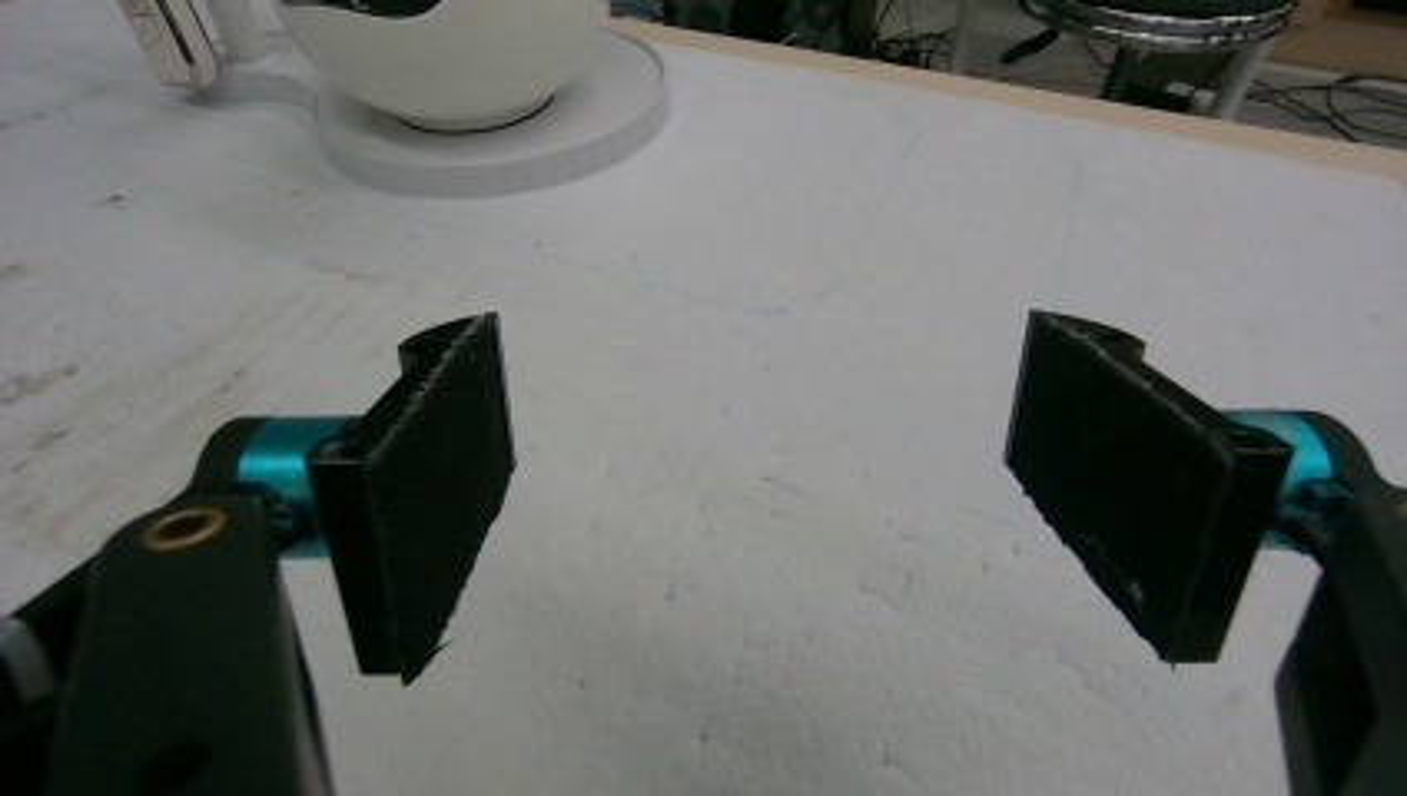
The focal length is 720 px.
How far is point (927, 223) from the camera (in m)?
0.28
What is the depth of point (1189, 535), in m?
0.08
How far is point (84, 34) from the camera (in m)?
0.44
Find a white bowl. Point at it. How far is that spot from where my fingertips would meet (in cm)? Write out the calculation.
Where the fingertips would meet: at (759, 439), depth ~ 11.2 cm
White bowl: at (462, 67), depth ~ 27.0 cm
Ahead = object depth - fingertip depth = 27.0 - 11.2 = 15.8 cm
Right of the fingertips ~ -9.9 cm
Down from the fingertips ~ -13.0 cm
Distance = sqrt(ahead**2 + right**2 + down**2) = sqrt(15.8**2 + (-9.9)**2 + (-13.0)**2) = 22.7 cm
